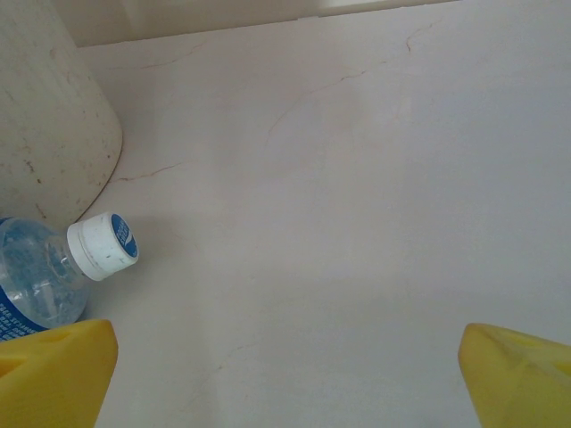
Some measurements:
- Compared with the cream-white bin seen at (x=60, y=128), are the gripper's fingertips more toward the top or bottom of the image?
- The gripper's fingertips are nearer the bottom of the image than the cream-white bin seen at (x=60, y=128).
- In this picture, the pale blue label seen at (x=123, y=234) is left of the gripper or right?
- I'd say left.
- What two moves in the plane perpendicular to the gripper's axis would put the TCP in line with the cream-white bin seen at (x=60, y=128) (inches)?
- In the gripper's own frame, pointing the fingers straight at the cream-white bin seen at (x=60, y=128) calls for a shift of 5.5 inches to the left and 0.9 inches up.
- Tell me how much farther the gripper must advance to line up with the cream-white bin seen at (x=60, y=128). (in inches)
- That'd be 5.6 inches.
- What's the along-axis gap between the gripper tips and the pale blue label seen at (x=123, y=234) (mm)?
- 83 millimeters in the pointing direction.
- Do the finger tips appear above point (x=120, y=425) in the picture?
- Yes.
